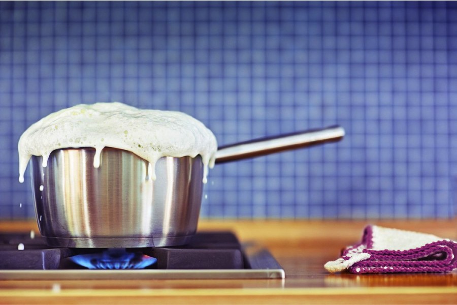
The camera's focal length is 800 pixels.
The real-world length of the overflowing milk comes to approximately 17.7cm.
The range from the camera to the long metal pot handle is 86.3cm.
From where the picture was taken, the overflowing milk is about 72.1cm away.
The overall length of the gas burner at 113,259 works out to 8.4cm.
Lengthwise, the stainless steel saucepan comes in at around 28.9cm.
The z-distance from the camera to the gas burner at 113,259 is 77.2cm.
